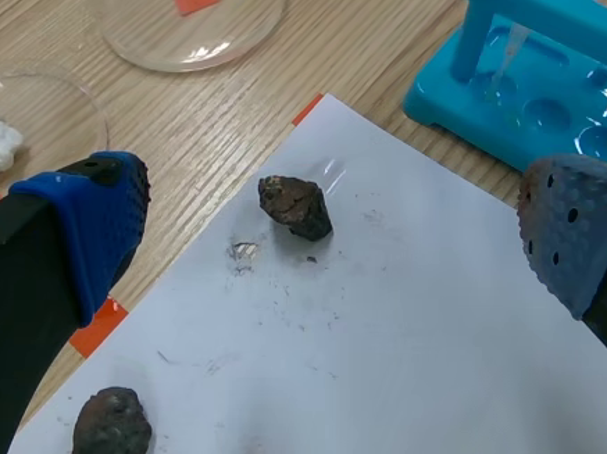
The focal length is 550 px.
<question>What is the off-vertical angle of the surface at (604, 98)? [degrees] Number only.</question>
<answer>84</answer>
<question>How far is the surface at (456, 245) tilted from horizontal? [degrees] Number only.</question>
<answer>1</answer>
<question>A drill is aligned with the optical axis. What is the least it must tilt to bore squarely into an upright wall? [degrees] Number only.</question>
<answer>66</answer>
